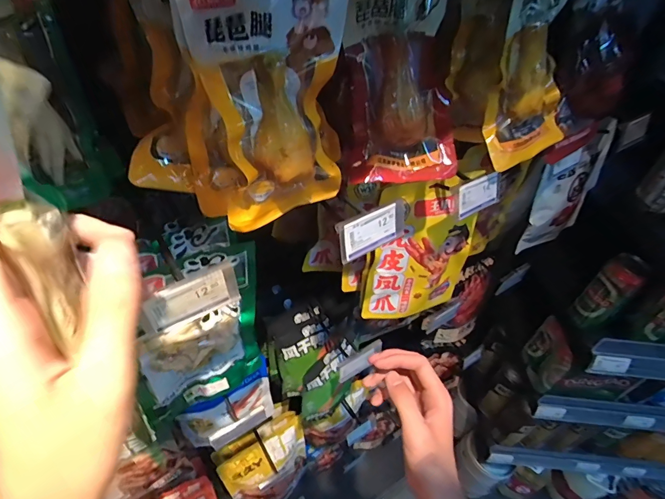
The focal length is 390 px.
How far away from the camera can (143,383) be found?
0.456 metres

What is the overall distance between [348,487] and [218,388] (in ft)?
3.421

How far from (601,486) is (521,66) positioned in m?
1.403

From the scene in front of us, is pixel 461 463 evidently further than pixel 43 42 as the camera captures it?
Yes

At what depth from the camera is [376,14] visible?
337 mm

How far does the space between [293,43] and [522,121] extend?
0.302m

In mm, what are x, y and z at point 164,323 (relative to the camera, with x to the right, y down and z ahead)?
(-138, 61, 319)

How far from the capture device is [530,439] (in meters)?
1.087

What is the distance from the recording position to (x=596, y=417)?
35.19 inches

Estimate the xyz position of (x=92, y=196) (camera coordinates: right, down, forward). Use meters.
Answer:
(-0.241, -0.053, 0.392)

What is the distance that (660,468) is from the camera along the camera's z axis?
3.643 ft

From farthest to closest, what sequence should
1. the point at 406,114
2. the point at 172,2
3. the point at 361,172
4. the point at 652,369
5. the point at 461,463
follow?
the point at 461,463
the point at 652,369
the point at 361,172
the point at 406,114
the point at 172,2

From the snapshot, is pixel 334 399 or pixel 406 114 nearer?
pixel 406 114

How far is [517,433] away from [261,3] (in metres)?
1.151

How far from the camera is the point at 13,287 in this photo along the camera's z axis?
157 mm

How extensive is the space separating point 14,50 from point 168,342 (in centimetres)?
29.2

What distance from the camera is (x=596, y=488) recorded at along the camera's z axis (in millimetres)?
1236

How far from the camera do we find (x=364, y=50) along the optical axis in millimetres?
350

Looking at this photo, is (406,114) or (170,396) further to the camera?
(170,396)

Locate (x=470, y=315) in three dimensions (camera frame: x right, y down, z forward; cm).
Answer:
(33.0, 15.9, 93.6)

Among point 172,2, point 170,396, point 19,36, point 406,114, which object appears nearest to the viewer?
point 172,2

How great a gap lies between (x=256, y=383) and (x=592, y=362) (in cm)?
63.3

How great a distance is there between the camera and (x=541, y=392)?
0.891 metres
